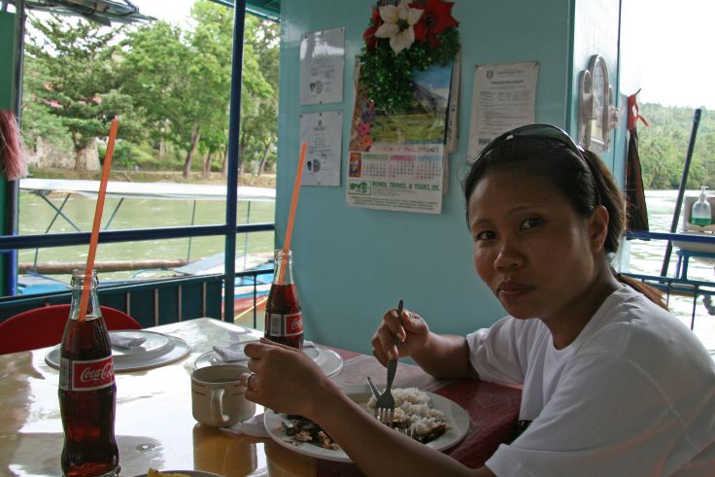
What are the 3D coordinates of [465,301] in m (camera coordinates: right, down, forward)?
(0.56, 0.33, 2.79)

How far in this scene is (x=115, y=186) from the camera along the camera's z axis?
38.8ft

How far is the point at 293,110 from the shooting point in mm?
3515

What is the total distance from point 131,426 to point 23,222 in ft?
86.9

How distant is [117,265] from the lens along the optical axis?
811cm

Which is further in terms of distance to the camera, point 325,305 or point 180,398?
point 325,305

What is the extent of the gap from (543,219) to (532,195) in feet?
0.14

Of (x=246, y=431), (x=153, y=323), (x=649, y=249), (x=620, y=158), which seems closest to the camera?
(x=246, y=431)

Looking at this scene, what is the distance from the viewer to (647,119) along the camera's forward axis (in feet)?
12.8

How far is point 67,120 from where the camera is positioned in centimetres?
1755

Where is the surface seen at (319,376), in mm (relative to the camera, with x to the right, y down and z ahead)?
(-63, 226, 887)

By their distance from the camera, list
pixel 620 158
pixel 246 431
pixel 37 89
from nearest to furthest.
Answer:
pixel 246 431 → pixel 620 158 → pixel 37 89

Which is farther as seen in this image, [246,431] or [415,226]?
[415,226]

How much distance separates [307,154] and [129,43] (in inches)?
701

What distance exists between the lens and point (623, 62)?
3.48m

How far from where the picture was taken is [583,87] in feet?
8.38

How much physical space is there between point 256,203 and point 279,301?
88.0ft

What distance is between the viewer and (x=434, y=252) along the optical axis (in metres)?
2.91

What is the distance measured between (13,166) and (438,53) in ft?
13.5

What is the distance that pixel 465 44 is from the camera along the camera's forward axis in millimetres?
2728

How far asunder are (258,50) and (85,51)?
20.1ft

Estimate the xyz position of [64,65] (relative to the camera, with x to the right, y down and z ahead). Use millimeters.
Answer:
(-9160, -5410, 16968)

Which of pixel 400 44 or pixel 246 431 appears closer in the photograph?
pixel 246 431
